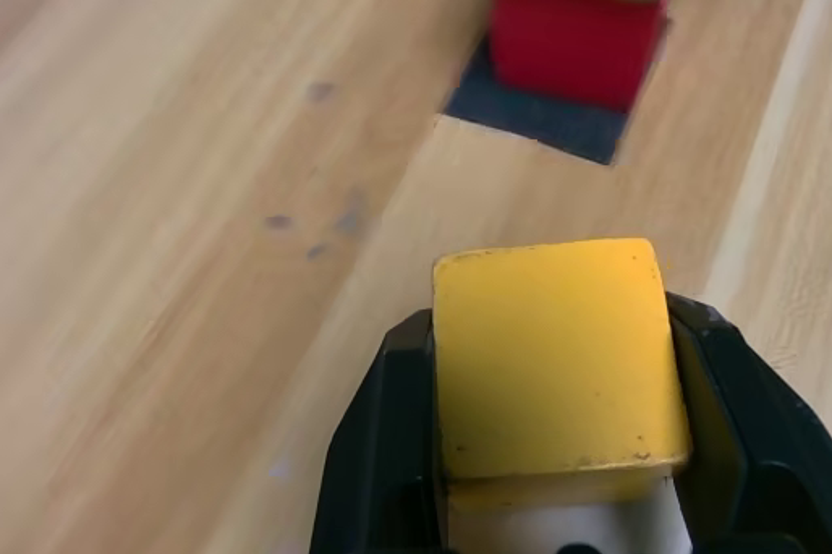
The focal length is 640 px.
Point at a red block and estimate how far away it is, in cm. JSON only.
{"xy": [565, 42], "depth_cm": 16.3}
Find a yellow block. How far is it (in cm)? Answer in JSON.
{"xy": [562, 409], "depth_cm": 10.2}
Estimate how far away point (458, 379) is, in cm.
10.7
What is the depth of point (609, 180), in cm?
16.9
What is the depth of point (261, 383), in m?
0.149
